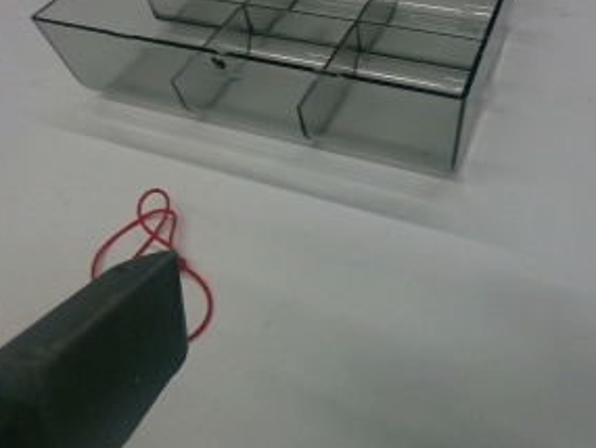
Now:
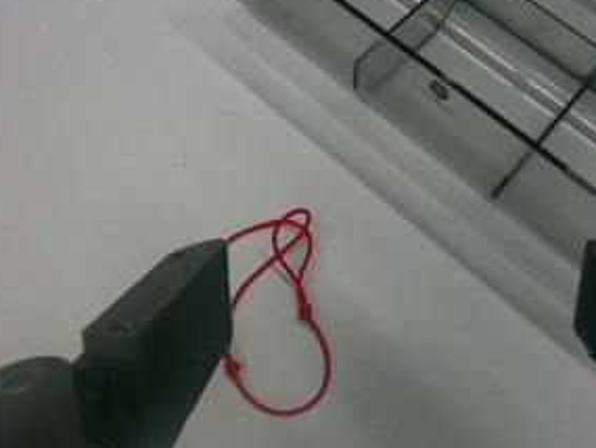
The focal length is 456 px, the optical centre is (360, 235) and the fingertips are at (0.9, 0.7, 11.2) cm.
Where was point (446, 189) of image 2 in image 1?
[280, 152]
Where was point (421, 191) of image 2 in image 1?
[261, 160]
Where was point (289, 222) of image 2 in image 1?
[157, 212]
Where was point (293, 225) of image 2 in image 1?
[160, 212]
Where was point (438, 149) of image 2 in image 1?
[262, 125]
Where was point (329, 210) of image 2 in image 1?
[188, 194]
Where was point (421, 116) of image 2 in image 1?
[248, 113]
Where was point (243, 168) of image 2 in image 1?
[115, 191]
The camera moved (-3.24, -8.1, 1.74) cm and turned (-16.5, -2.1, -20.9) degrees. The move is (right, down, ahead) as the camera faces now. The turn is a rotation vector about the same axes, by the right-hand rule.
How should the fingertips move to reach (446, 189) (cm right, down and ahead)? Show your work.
In image 1: (280, 152)
Lens distortion: small
With the camera's turn undone = (280, 152) rotated by (16.5, 2.1, 20.9) degrees = (353, -15)
Disparity in y = -15 - 189 = -204 px
Pixels from centre = -15 - 235 = -250 px
Depth = (focal length * move down - pixels from centre * move ahead) / disparity = (456 * (-8.1) - (-250) * 1.74) / (-204) = (-3693.6 - (-435)) / (-204) = -3258.6 / (-204) = 16.0 cm
Right of the camera = (x - centre x) * depth / focal length = (446 - 360) * 16.0 / 456 = 3.0 cm
Down from the camera = (y - centre y) * depth / focal length = (189 - 235) * 16.0 / 456 = -1.6 cm
Offset = (right, down, depth) - fingertips = (3.0, -1.6, 16.0) - (0.9, 0.7, 11.2) = (2.1, -2.3, 4.8) cm
Between the fingers? no
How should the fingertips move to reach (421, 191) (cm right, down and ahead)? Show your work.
In image 1: (261, 160)
Lens distortion: small
With the camera's turn undone = (261, 160) rotated by (16.5, 2.1, 20.9) degrees = (330, -14)
Disparity in y = -14 - 191 = -205 px
Pixels from centre = -14 - 235 = -249 px
Depth = (focal length * move down - pixels from centre * move ahead) / disparity = (456 * (-8.1) - (-249) * 1.74) / (-205) = (-3693.6 - (-433.26)) / (-205) = -3260.34 / (-205) = 15.9 cm
Right of the camera = (x - centre x) * depth / focal length = (421 - 360) * 15.9 / 456 = 2.1 cm
Down from the camera = (y - centre y) * depth / focal length = (191 - 235) * 15.9 / 456 = -1.5 cm
Offset = (right, down, depth) - fingertips = (2.1, -1.5, 15.9) - (0.9, 0.7, 11.2) = (1.2, -2.2, 4.7) cm
Between the fingers? no
